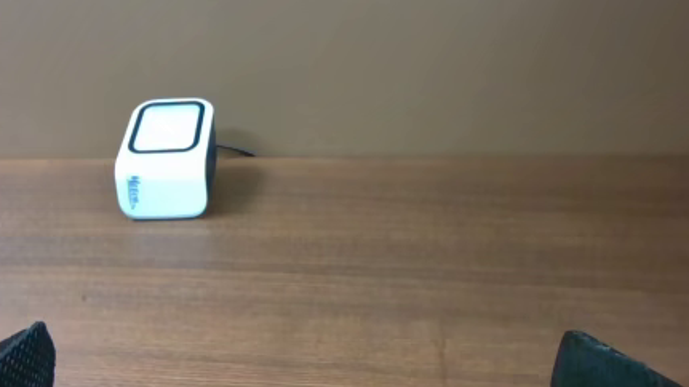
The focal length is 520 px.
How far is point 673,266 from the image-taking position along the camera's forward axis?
446mm

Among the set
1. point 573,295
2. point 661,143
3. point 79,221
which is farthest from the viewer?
point 661,143

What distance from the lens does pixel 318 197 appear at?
0.55 m

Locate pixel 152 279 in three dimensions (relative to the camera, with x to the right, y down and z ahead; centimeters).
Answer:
(-16.1, 7.2, 42.8)

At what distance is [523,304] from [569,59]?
1.041 ft

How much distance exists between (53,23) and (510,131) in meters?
0.55

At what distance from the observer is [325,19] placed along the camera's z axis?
22.32 inches

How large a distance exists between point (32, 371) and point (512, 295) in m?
0.38

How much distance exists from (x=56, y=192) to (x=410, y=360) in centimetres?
43.9

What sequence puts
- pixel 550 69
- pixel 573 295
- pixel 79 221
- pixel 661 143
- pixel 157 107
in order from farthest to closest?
pixel 661 143, pixel 550 69, pixel 157 107, pixel 79 221, pixel 573 295

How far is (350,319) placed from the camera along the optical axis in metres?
0.39

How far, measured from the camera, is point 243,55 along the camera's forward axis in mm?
587

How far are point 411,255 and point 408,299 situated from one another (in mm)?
60

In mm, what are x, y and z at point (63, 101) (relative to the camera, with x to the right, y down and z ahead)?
(-351, -114, 614)

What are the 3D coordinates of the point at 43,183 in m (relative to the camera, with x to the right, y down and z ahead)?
(-0.354, -0.012, 0.584)

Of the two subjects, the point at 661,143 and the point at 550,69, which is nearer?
the point at 550,69

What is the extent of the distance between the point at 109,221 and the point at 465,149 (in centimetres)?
41.4

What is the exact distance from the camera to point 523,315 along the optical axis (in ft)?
1.29

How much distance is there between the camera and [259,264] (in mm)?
447

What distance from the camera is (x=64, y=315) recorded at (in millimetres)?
387

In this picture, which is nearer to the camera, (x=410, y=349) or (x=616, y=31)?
(x=410, y=349)

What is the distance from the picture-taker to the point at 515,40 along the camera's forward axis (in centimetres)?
57.7

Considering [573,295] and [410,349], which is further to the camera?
[573,295]
